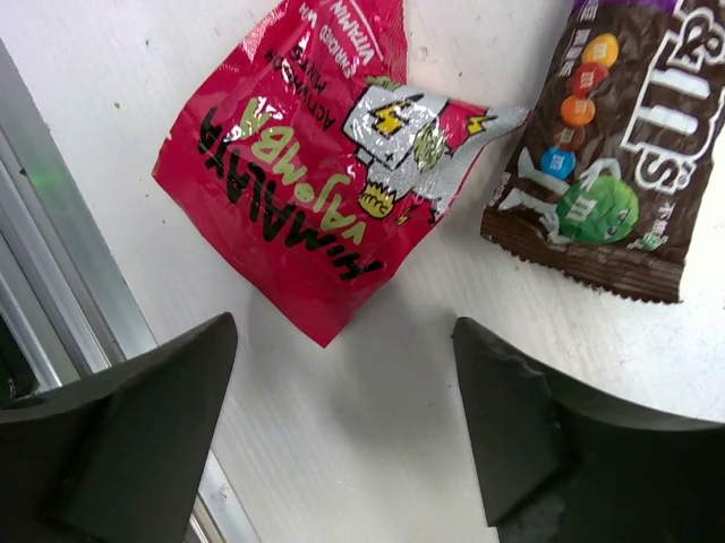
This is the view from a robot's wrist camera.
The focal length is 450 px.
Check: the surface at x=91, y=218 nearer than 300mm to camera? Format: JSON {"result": true}
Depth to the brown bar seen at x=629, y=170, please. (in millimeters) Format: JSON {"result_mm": 118}
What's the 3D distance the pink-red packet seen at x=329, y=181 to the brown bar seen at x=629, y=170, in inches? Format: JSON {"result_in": 3.2}
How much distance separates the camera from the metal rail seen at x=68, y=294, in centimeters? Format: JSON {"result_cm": 17.2}
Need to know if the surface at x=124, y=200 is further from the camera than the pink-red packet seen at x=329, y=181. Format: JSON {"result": true}
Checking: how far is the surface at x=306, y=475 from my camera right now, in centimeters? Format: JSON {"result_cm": 17.0}
